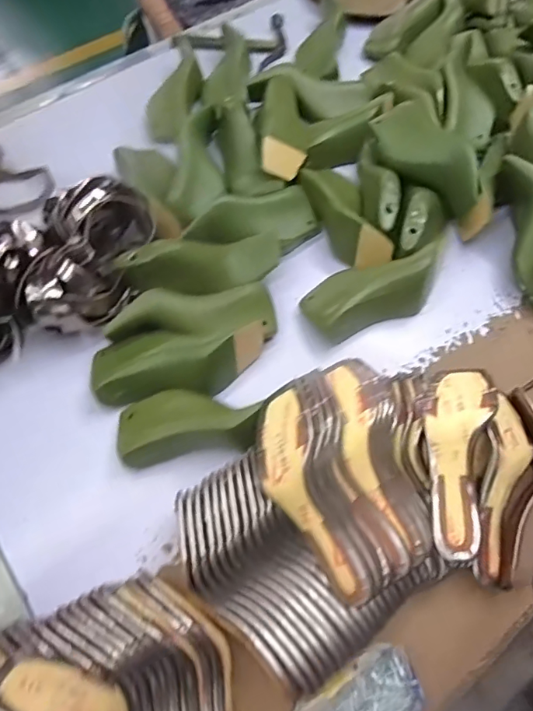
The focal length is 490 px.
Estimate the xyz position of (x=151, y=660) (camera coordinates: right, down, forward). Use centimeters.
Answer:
(-10.7, 28.1, 45.3)

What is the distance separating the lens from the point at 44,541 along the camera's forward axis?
1.899 feet

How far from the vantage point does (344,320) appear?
66.3 cm

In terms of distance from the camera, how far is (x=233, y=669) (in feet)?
1.611

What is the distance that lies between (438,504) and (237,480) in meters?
0.216

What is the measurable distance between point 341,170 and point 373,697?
0.748m

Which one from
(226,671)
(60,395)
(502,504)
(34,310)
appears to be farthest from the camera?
(60,395)

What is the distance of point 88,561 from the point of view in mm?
580

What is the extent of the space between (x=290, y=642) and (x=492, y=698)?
199 millimetres

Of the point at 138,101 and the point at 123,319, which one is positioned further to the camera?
the point at 138,101

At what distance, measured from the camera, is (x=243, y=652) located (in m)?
0.503

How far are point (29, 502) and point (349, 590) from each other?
15.57 inches

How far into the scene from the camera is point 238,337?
642 millimetres

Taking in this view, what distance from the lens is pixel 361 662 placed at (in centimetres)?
48.2

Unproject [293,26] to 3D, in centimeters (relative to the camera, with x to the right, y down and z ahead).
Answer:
(5.5, -67.6, 100.9)

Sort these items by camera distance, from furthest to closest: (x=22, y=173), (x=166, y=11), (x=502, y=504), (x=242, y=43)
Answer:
(x=166, y=11), (x=242, y=43), (x=22, y=173), (x=502, y=504)

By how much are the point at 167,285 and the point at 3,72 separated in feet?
7.404

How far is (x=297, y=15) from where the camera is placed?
40.81 inches

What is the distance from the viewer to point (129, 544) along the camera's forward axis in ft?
1.977

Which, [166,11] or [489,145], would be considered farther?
[166,11]

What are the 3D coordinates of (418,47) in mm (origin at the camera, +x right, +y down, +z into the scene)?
(288, -582, 928)

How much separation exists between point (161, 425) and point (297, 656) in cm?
28.1

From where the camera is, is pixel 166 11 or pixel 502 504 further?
pixel 166 11
